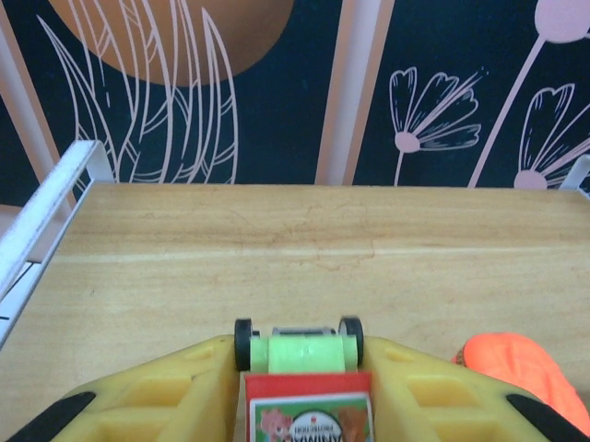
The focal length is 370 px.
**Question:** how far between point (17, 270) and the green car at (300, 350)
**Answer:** 9.6 cm

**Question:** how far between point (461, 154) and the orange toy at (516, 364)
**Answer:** 33.5 cm

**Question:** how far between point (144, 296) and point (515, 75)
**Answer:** 36.0 cm

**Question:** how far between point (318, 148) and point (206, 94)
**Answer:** 12.9 cm

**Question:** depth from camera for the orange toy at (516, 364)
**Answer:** 9.2 cm

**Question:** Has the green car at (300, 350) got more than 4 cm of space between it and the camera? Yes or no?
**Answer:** yes

